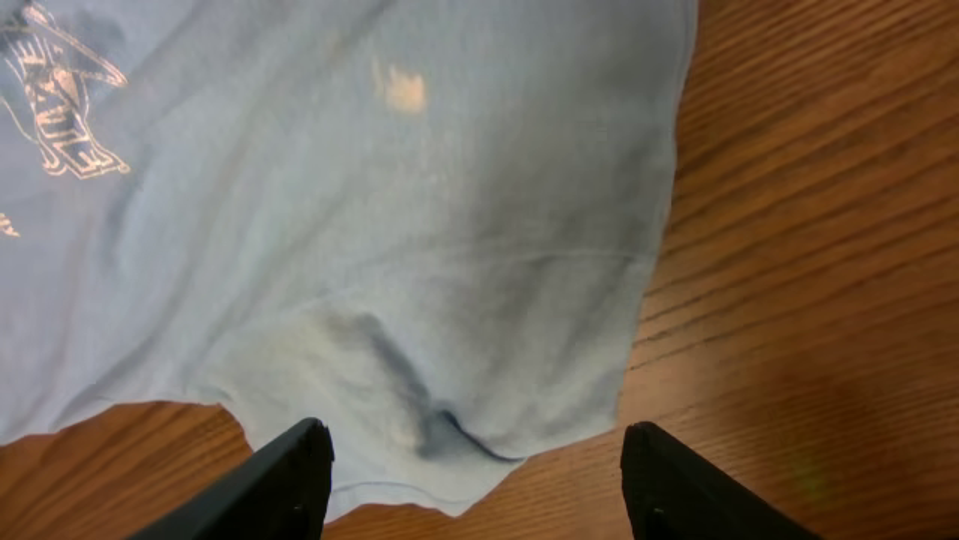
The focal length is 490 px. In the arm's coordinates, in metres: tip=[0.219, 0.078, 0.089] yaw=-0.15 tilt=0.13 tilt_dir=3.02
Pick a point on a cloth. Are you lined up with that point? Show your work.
Cloth: pixel (334, 189)
Going straight down, the gripper lands at: (510, 252)
Gap right in the image ≈ -0.067 m
Gap up in the image ≈ 0.021 m
Image right, in the arm's axes = (cos(yaw), sin(yaw)) = (cos(-0.15), sin(-0.15)) = (0.989, -0.149)
Image up, in the arm's axes = (-sin(yaw), cos(yaw)) = (0.149, 0.989)
Move = gap right × image right + gap up × image up = -0.067 × (0.989, -0.149) + 0.021 × (0.149, 0.989) = (-0.063, 0.031) m
Goal = tip + move = (0.219, 0.078) + (-0.063, 0.031) = (0.156, 0.109) m
Distance to move = √((-0.063)² + 0.031²) = 0.070 m
Lined up (within 0.02 m)? 0.070 ≥ 0.02, so no
